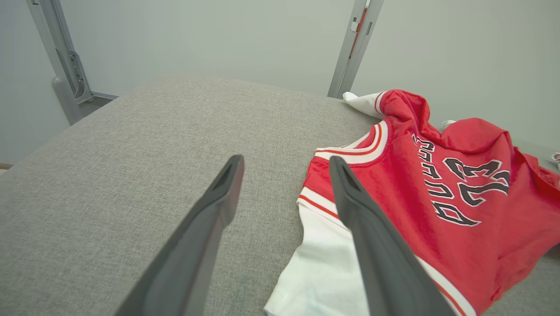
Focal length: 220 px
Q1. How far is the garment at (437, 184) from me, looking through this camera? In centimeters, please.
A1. 25.5cm.

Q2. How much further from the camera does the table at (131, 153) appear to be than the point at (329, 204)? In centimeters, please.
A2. 3.1cm behind.

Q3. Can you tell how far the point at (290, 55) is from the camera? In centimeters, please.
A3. 70.9cm from the camera.

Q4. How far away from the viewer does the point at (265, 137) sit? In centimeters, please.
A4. 28.6cm from the camera.

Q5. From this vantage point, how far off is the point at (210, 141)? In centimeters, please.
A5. Maybe 26.4cm.

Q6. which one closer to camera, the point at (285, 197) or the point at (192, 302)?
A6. That's the point at (192, 302).

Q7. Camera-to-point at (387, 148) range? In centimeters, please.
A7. I'd say 27.1cm.

